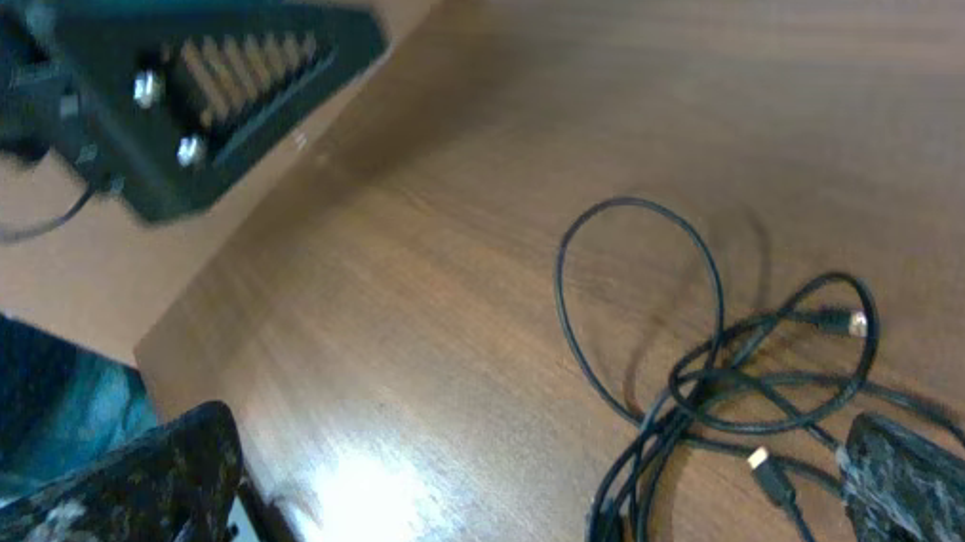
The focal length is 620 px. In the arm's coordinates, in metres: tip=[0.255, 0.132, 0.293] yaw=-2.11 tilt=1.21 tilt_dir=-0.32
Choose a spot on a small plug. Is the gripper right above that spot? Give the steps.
Small plug: at (769, 478)
Where the gripper would land: below the picture
Offset right in the picture ~ -0.024 m
Offset up in the picture ~ 0.091 m
Picture right, in the arm's axes = (cos(yaw), sin(yaw)) = (cos(-2.11), sin(-2.11)) = (-0.513, -0.858)
Picture up, in the arm's axes = (-sin(yaw), cos(yaw)) = (0.858, -0.513)
Move = offset right * picture right + offset up * picture up = -0.024 * (-0.513, -0.858) + 0.091 * (0.858, -0.513) = (0.090, -0.026) m
Target = tip + move = (0.255, 0.132) + (0.090, -0.026) = (0.345, 0.106) m
Distance to move = sqrt(0.090**2 + (-0.026)**2) = 0.094 m
Lined up (within 0.02 m)? 0.094 >= 0.02, so no
